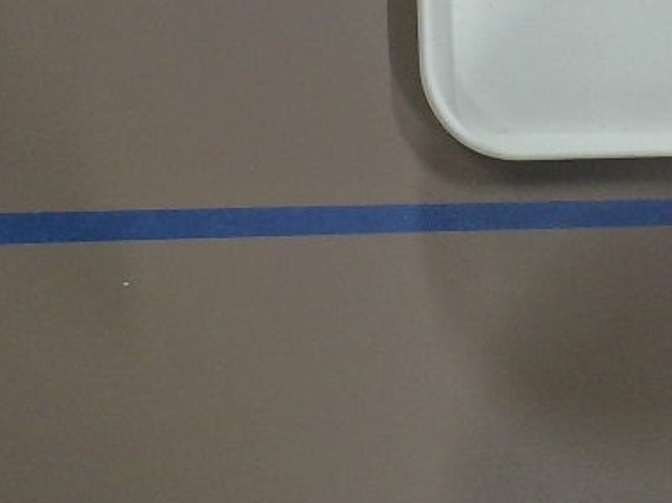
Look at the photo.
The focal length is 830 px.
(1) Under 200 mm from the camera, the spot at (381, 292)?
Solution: no
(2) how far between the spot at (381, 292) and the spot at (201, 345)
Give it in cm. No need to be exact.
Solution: Roughly 7 cm.
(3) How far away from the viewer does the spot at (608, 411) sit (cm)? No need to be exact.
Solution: Roughly 31 cm.
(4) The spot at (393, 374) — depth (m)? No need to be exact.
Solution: The depth is 0.29 m.
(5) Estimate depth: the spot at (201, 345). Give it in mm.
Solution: The depth is 277 mm.
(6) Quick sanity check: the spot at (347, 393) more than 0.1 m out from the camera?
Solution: yes
